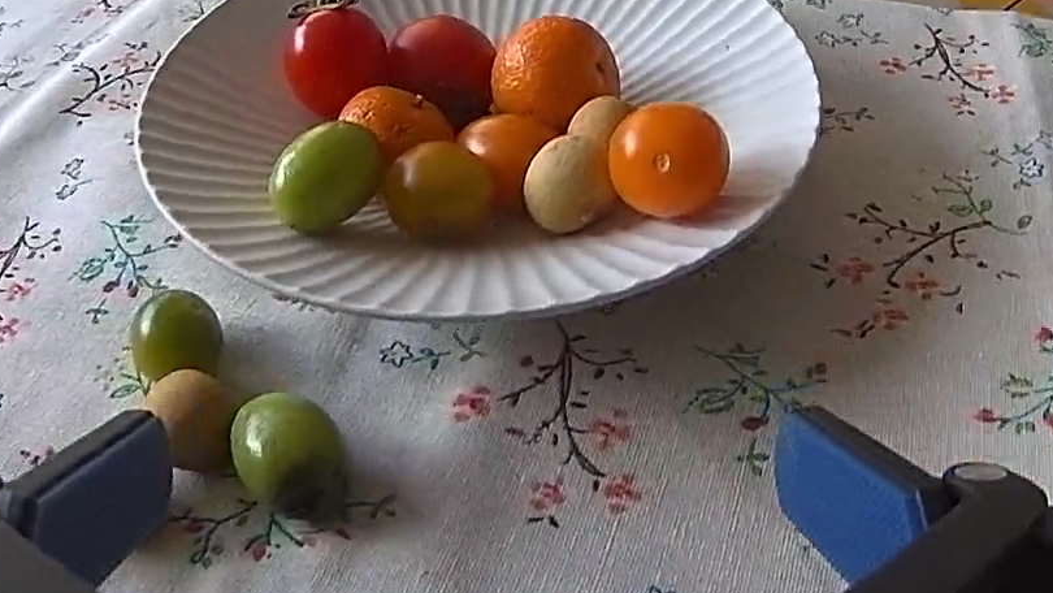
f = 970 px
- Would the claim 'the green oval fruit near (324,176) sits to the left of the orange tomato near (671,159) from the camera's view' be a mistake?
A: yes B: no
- B: no
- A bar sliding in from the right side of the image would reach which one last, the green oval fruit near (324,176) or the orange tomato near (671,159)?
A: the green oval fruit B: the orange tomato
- A: the green oval fruit
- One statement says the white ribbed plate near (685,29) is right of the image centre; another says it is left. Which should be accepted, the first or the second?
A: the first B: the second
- A: the first
